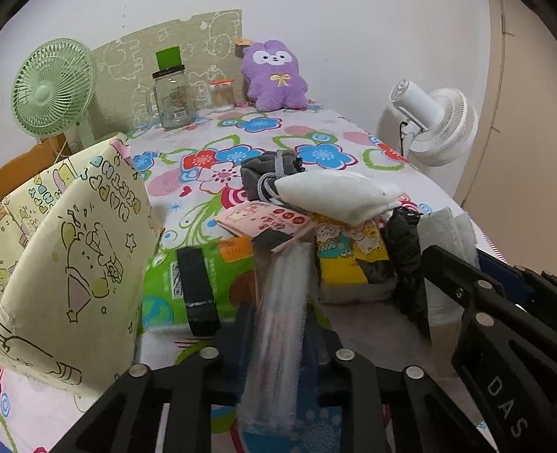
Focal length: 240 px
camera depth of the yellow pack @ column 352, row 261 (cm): 13.6
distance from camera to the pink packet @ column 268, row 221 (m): 0.175
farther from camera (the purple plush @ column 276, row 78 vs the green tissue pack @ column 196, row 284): purple plush
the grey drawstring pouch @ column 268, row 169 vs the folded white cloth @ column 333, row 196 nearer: folded white cloth
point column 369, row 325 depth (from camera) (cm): 12.9
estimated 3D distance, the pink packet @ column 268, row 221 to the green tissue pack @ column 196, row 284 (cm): 7.3
